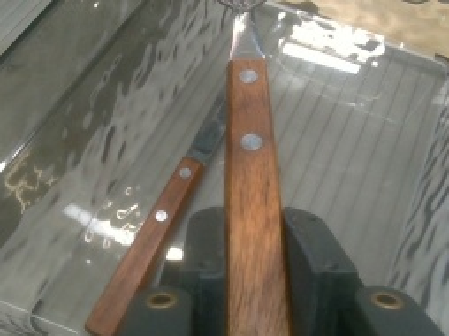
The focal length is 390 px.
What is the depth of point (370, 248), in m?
0.200
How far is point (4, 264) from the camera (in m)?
0.148
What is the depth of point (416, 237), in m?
0.179
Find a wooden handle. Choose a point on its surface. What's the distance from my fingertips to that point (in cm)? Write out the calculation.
Where the fingertips would meet: at (249, 234), depth ~ 11.2 cm
Wooden handle: at (135, 271), depth ~ 18.0 cm
Forward = object depth - fingertip depth = 18.0 - 11.2 = 6.8 cm
Right of the fingertips ~ -4.8 cm
Down from the fingertips ~ 2.1 cm
Total distance = sqrt(forward**2 + right**2 + down**2) = sqrt(6.8**2 + (-4.8)**2 + 2.1**2) = 8.6 cm
